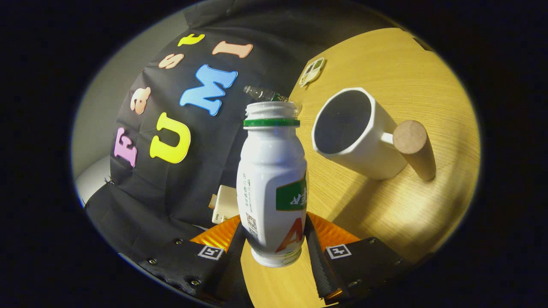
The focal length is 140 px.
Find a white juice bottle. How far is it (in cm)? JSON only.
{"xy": [274, 184], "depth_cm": 8.2}
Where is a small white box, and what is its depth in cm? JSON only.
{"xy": [225, 204], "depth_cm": 46.1}
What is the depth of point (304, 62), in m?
0.794
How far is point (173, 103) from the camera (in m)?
0.611
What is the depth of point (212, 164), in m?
0.757
